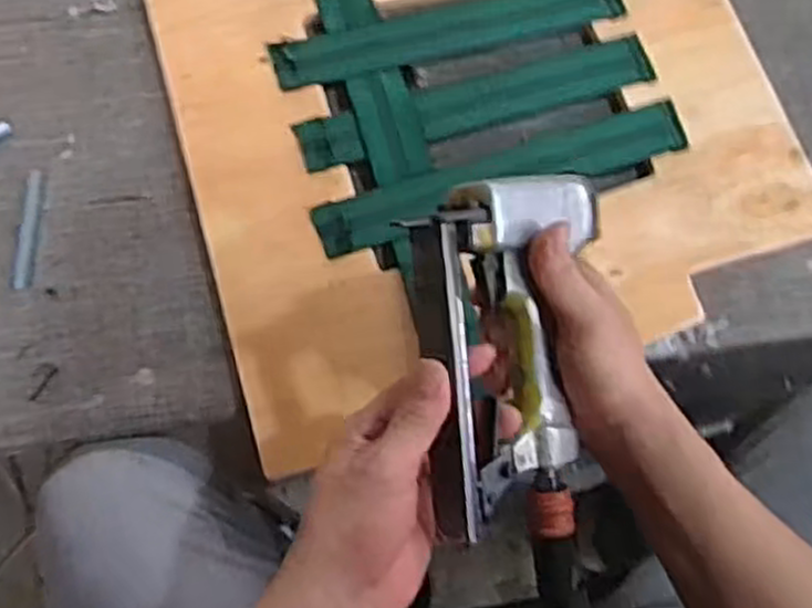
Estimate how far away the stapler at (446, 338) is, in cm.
49.1
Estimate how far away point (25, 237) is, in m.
0.67
